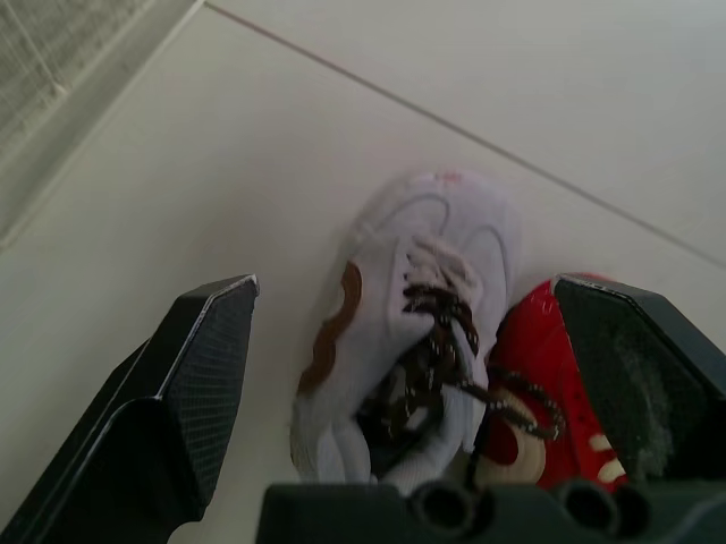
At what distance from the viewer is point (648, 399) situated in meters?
0.069

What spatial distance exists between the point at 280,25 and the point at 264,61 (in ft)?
0.097

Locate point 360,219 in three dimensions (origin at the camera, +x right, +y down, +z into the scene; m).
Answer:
(-0.001, -0.024, 0.223)

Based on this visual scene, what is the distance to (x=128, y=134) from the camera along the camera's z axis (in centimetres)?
21.5

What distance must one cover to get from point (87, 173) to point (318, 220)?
4.22 inches

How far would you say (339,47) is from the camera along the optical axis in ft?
0.859

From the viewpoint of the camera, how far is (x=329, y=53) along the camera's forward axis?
258 millimetres

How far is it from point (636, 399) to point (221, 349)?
71 millimetres

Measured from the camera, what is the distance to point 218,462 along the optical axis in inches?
2.99

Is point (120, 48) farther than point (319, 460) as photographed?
Yes

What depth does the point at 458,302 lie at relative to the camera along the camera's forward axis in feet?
0.558

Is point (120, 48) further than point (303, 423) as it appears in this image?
Yes

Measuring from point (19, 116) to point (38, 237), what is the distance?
64 mm

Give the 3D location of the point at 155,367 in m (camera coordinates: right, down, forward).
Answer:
(-0.029, 0.014, 0.063)

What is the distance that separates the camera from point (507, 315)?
21.6 cm

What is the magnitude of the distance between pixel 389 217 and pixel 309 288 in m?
0.052

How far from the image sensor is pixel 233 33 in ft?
0.813

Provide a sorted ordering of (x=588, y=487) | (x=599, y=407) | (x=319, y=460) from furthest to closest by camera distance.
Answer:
(x=319, y=460) > (x=599, y=407) > (x=588, y=487)

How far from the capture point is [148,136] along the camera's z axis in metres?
0.217

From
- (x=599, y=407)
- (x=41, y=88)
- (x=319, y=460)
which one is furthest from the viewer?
(x=41, y=88)

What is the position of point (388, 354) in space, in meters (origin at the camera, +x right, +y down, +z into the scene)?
(0.008, 0.028, 0.146)

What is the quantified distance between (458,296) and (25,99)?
0.222 metres

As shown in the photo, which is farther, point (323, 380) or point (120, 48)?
point (120, 48)
